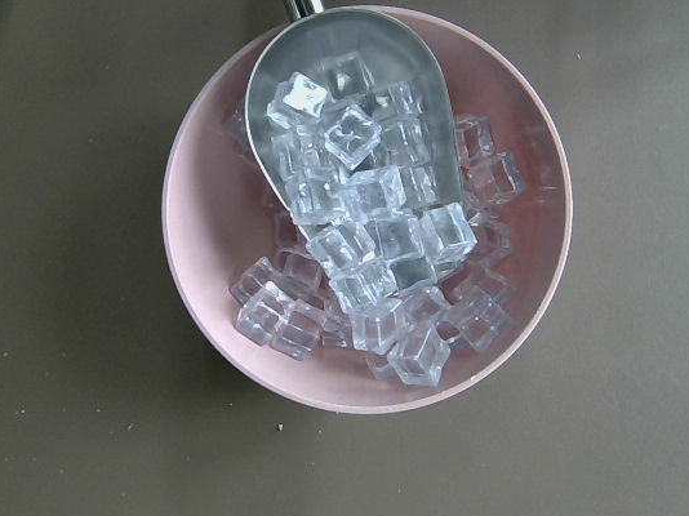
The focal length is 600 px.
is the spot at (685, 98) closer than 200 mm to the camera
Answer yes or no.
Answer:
No.
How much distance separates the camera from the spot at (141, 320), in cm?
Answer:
39.1 cm.
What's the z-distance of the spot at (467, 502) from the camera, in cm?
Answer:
37.2 cm.
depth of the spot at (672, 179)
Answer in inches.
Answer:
14.6 in.
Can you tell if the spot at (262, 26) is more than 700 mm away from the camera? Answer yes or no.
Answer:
No.
